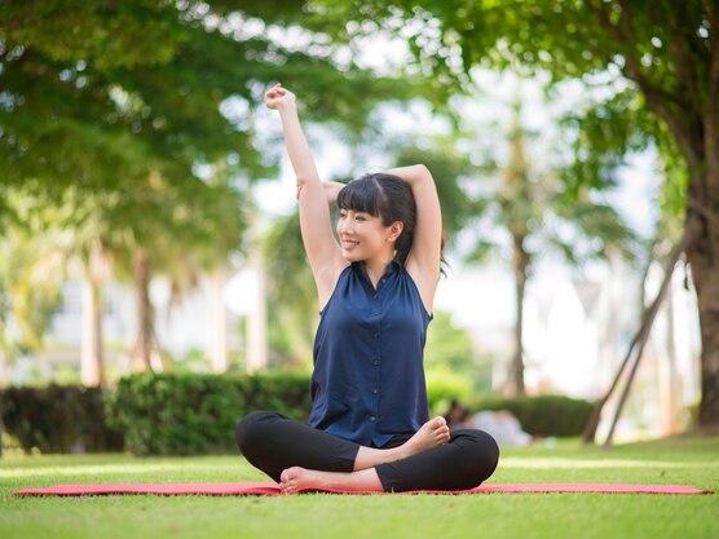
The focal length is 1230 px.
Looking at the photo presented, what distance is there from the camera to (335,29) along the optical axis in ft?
48.4

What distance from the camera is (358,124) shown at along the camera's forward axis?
18611 millimetres

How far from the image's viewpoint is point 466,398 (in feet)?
88.2

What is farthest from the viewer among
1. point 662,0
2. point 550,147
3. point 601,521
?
point 550,147

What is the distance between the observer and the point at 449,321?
77.3 m

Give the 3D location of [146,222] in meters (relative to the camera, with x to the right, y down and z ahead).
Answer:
(-3.95, -0.86, 22.84)

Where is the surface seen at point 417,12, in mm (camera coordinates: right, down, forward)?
(644, -2880, 13808)

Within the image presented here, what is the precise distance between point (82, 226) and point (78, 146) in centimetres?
1046

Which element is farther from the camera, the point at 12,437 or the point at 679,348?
the point at 679,348

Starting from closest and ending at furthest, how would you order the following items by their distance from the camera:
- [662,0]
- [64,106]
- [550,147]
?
[662,0] → [64,106] → [550,147]

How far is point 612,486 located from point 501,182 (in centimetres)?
2346

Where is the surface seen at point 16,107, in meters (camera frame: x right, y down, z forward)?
(-4.58, -2.16, 16.39)

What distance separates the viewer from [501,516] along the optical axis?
4.50 meters

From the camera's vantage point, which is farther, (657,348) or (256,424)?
(657,348)

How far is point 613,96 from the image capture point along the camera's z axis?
15760 mm

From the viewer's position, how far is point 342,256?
244 inches

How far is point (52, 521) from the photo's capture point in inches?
176

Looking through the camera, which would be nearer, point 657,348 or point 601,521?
point 601,521

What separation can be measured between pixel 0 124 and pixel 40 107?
5.21ft

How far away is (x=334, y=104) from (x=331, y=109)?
7.2 inches

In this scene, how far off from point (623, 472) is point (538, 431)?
17.1 m

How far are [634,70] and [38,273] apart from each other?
21921mm

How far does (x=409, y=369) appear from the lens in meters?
5.84
